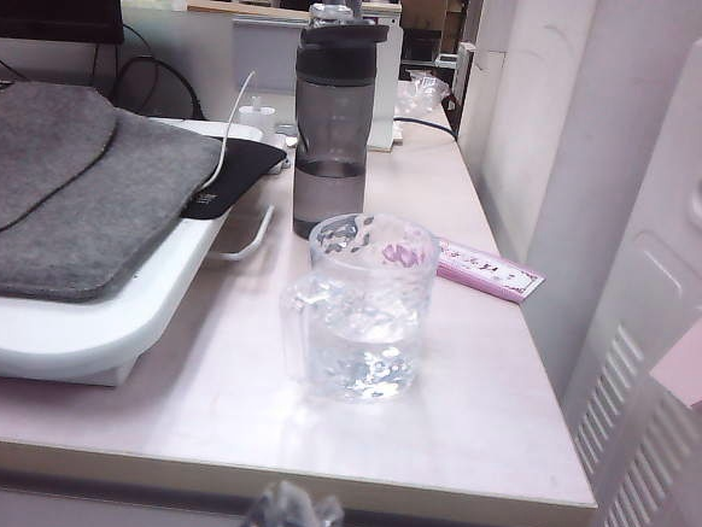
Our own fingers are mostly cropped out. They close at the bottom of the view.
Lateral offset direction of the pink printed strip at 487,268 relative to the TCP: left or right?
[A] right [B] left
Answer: A
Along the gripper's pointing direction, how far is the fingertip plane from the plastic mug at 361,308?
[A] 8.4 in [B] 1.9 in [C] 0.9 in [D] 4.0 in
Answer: A
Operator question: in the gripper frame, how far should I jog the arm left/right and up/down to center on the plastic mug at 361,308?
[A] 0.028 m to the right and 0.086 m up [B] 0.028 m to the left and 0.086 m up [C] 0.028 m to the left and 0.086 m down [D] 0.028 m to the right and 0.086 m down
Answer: D
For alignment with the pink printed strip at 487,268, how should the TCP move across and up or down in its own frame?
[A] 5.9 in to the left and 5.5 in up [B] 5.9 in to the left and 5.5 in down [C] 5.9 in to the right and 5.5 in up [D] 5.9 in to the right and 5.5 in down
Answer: D
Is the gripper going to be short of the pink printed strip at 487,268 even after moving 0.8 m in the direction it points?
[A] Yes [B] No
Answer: B
